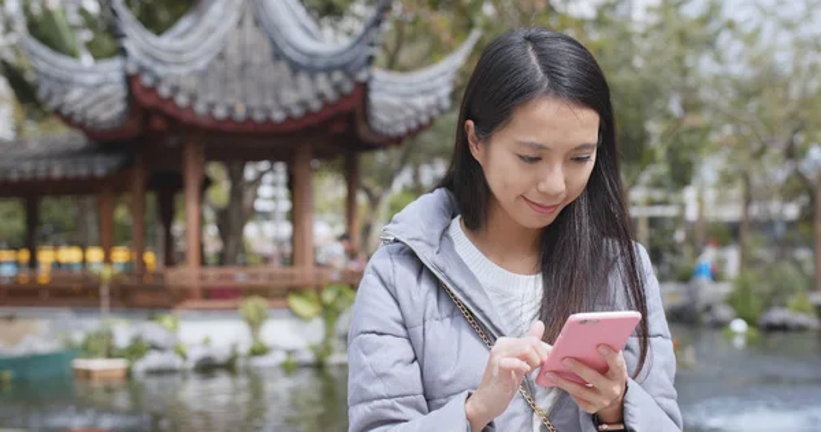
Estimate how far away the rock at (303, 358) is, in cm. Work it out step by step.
Edges: (293, 358), (315, 358)
Actual size ≈ 25.2 cm
Apparent size = 315 − 293 = 22 px
Focal length ≈ 1050 px
Depth = focal length × actual size / apparent size = 1050 × 25.2 / 22 = 1202.7 cm
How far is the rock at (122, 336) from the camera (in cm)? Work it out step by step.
Edges: (123, 321), (123, 348)
Actual size ≈ 29.8 cm
Apparent size = 348 − 321 = 27 px
Depth = focal length × actual size / apparent size = 1050 × 29.8 / 27 = 1158.9 cm
